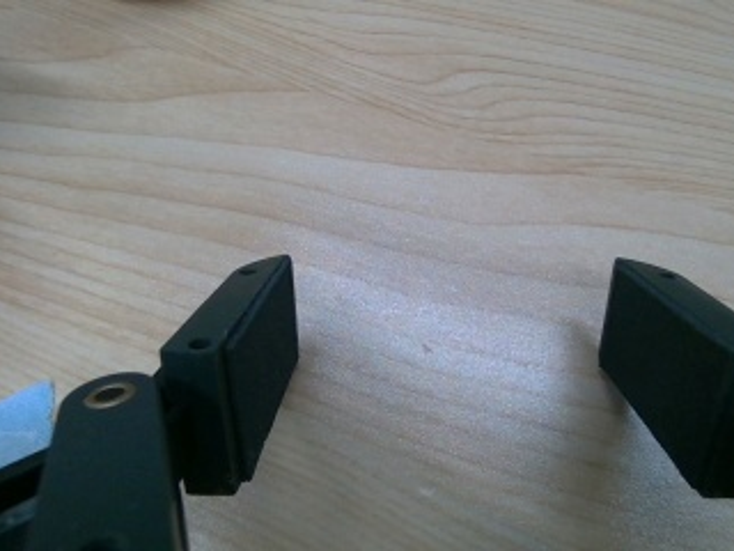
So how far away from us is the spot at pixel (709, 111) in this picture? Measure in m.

0.132 meters

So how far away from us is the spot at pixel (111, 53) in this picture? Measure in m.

0.157 meters

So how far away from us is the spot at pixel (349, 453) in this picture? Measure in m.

0.096 meters

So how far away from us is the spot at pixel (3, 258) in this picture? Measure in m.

0.124 meters

